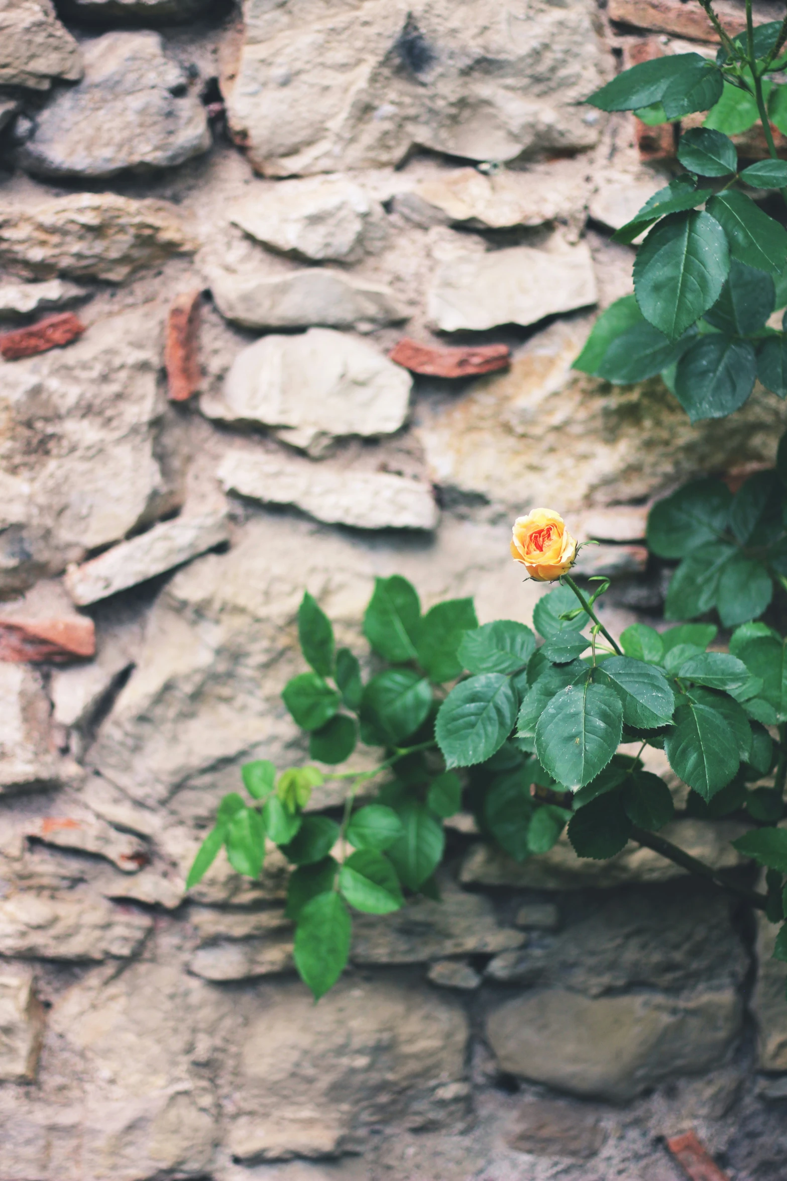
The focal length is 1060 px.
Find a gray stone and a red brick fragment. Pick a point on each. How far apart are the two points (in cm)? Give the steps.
Gray stone: at (612, 1038), depth ≈ 101.5 cm
Red brick fragment: at (450, 359), depth ≈ 100.7 cm
Gap in the image plane ≈ 66.7 cm
Depth gap = 101.5 - 100.7 = 0.8 cm
Straight-line distance = sqrt(gap in the image plane^2 + depth gap^2) = sqrt(66.7^2 + 0.8^2) = 66.7 cm
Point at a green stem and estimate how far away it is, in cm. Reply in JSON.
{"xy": [591, 612], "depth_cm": 68.7}
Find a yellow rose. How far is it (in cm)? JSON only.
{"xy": [543, 545], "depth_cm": 65.3}
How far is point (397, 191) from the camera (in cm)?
100.7
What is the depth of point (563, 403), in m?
1.008
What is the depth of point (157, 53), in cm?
96.2
